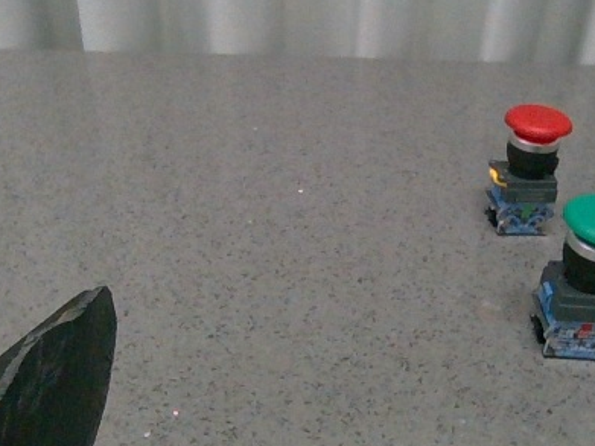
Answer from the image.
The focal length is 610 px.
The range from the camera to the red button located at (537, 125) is 34.0 centimetres.
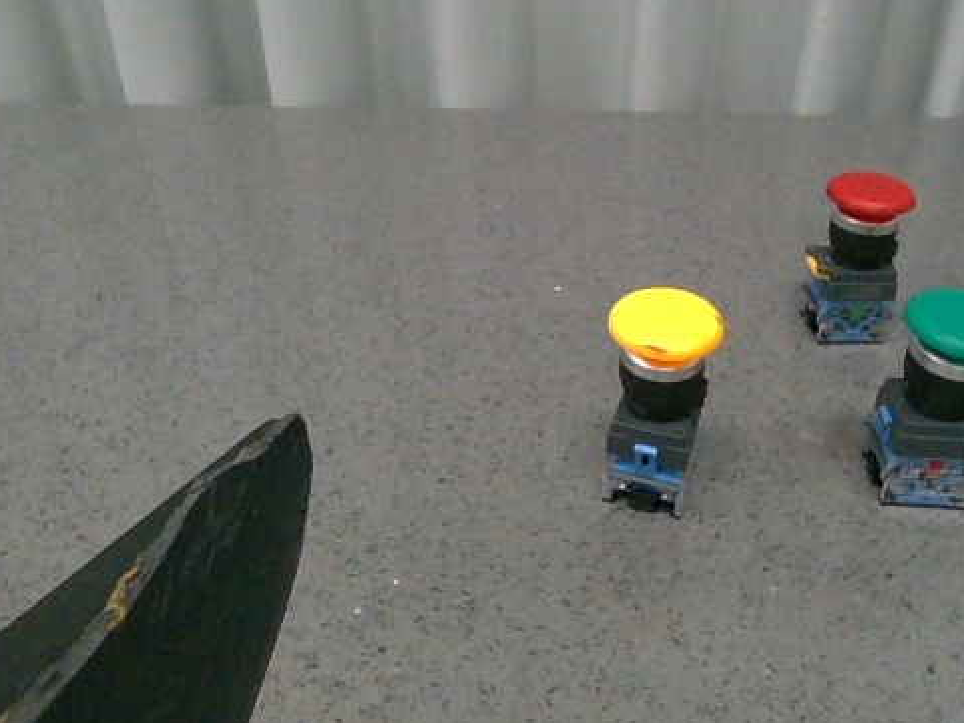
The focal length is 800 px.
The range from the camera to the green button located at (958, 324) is 25.8 centimetres.
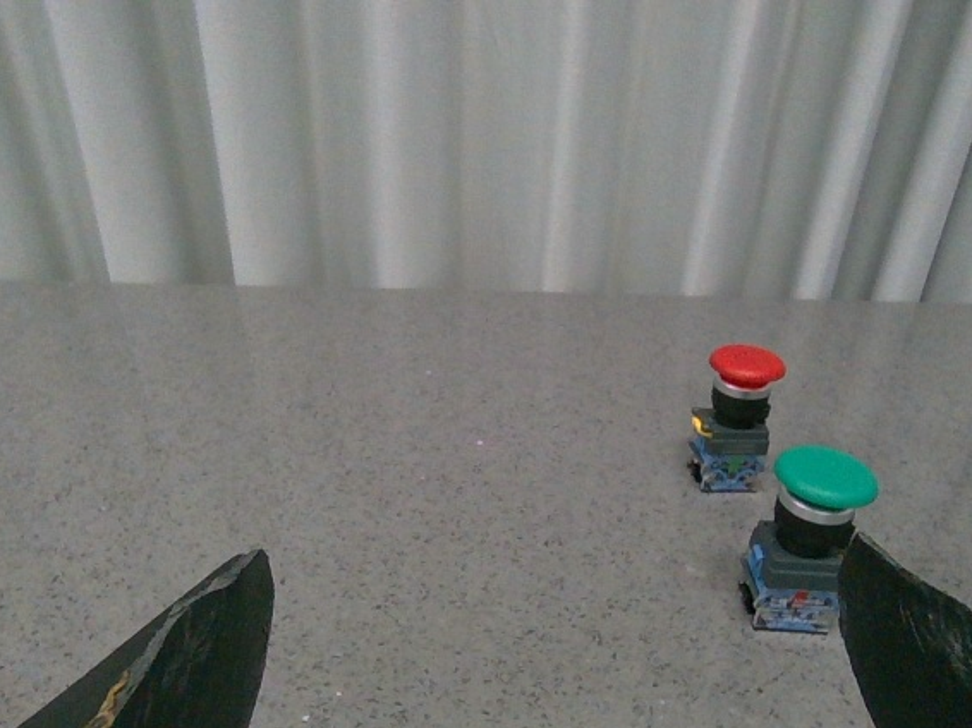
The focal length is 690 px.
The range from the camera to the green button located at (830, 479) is 25.4 centimetres.
